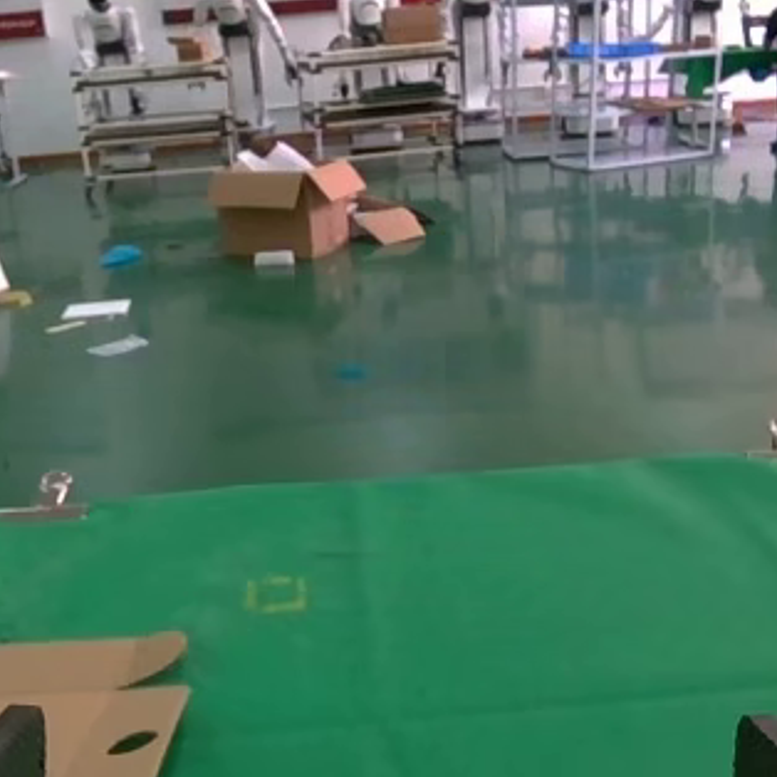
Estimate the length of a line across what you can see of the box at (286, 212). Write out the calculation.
Physical span ≈ 61.4 cm
Edge pixels: (218, 217), (348, 208)
Span in pixels = √((348 - 218)² + (217 - 208)²) = 130 px
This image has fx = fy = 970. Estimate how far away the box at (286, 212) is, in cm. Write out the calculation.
Distance from the camera = focal length · physical span / span in pixels = 970 · 61.4 / 130 = 458.1 cm
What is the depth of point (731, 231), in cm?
479.3
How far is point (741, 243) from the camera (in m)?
4.54
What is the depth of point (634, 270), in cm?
428.8
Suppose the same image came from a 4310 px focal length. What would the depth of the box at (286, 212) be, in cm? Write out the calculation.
Distance from the camera = focal length · physical span / span in pixels = 4310 · 61.4 / 130 = 2035.6 cm
